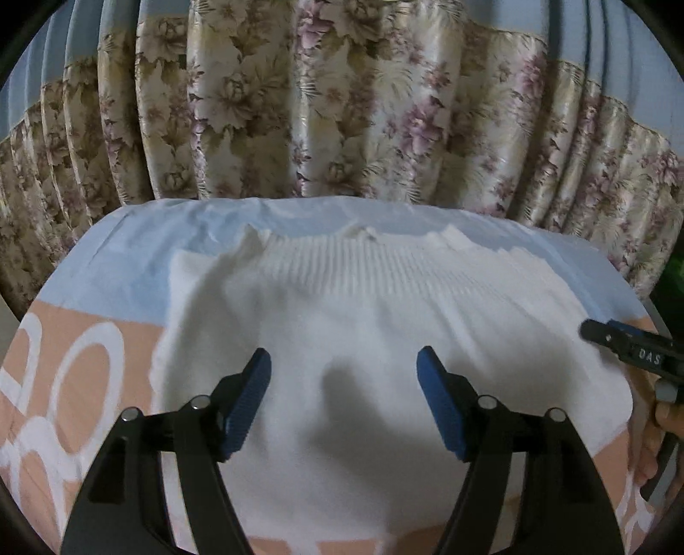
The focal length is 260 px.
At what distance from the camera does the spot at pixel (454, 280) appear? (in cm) 25.5cm.
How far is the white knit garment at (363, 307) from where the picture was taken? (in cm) About 21.5cm.
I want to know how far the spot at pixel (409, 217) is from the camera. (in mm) I'd estimate 348mm.
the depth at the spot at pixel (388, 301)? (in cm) Roughly 22.4cm.
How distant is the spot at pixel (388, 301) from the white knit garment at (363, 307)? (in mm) Best guess: 25mm.
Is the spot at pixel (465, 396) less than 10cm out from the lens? yes
